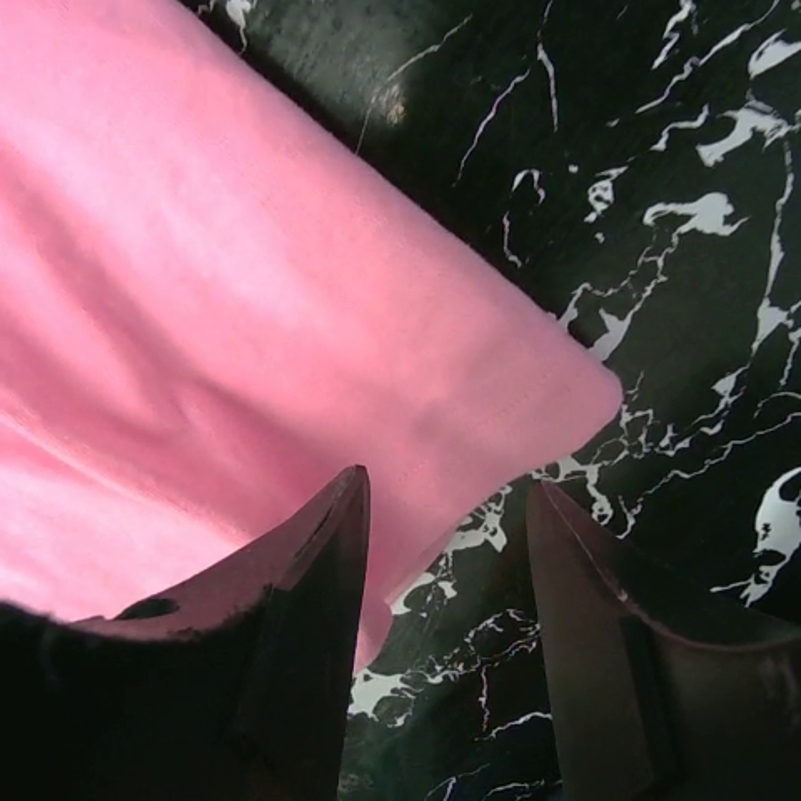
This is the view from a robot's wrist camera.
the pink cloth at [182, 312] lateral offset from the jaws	Left 64 mm
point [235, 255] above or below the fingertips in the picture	Above
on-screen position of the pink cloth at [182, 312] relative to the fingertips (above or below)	Above
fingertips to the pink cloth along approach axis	40 mm
